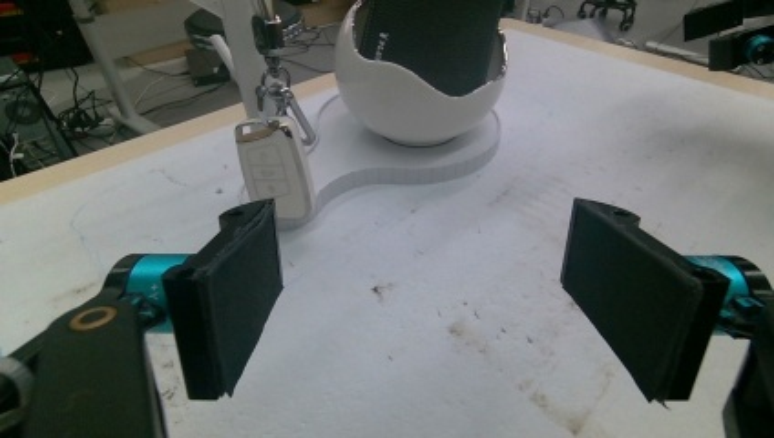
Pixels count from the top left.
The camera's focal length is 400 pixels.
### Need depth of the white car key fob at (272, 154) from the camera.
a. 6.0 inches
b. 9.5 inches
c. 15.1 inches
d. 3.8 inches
b

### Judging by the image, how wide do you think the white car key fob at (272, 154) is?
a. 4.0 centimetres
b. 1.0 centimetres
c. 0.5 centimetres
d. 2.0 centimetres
a

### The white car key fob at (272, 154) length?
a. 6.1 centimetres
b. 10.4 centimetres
a

